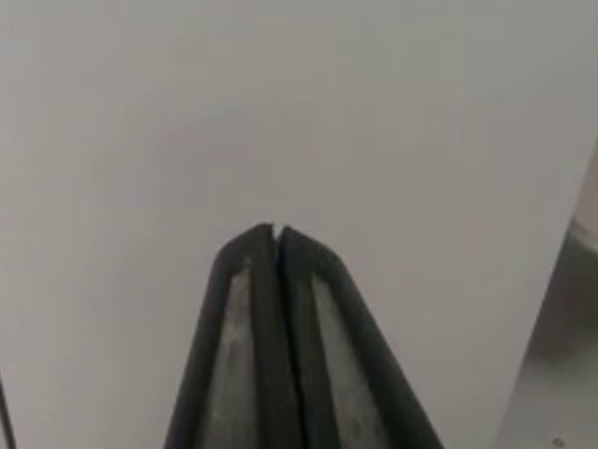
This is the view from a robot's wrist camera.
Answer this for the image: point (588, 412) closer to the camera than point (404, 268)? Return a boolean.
False
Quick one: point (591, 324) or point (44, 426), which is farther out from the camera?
point (591, 324)
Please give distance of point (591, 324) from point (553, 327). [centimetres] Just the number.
2.8
